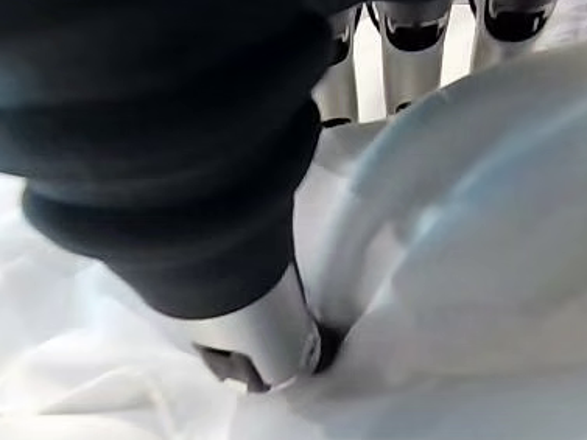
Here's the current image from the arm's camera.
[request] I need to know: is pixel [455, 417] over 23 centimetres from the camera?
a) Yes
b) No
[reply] b)
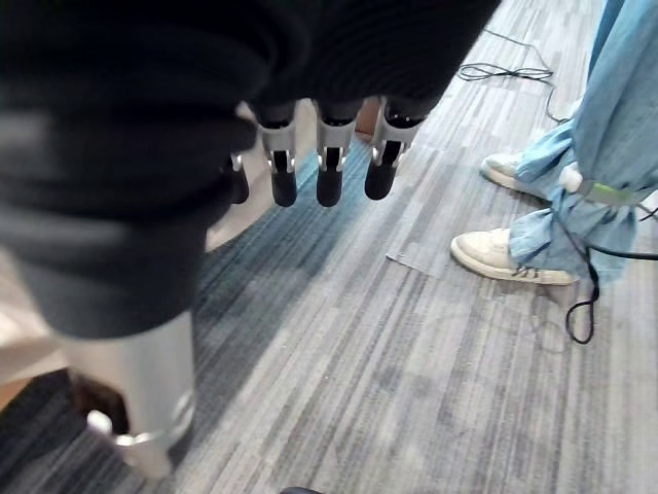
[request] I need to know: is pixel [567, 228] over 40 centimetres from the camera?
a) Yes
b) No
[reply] a)
